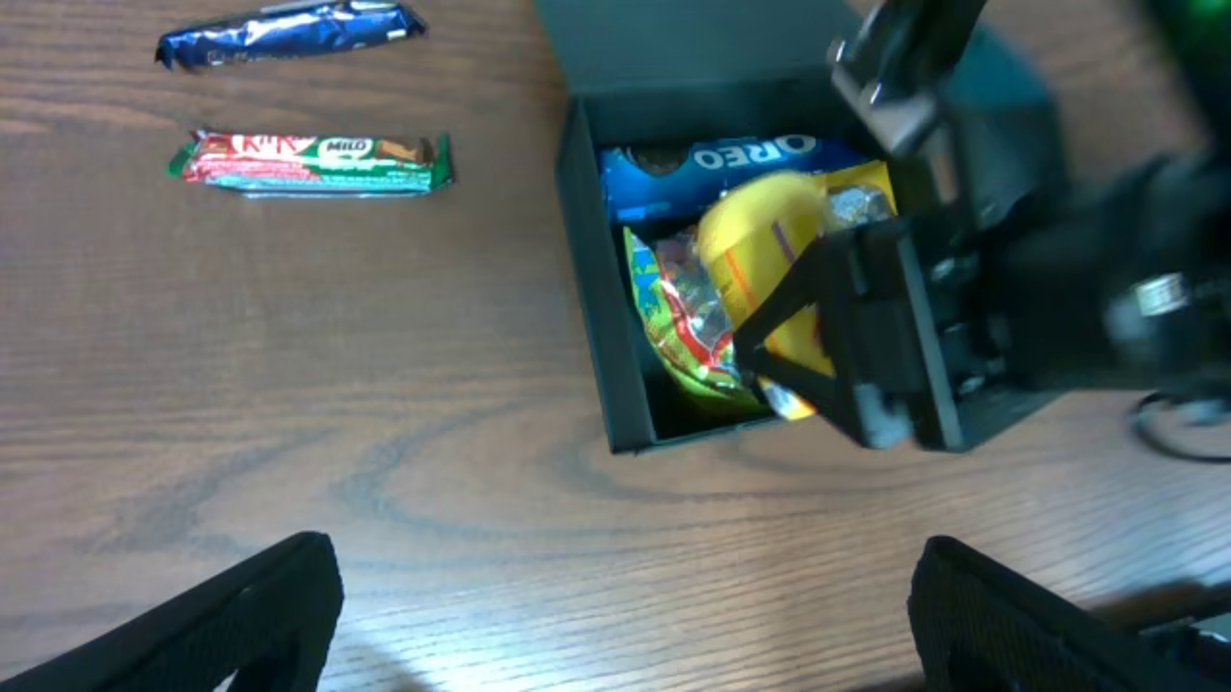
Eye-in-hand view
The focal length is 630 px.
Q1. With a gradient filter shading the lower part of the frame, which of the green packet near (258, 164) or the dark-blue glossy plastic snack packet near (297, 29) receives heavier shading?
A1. the green packet

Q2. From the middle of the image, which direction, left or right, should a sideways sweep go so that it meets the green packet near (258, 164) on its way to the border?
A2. left

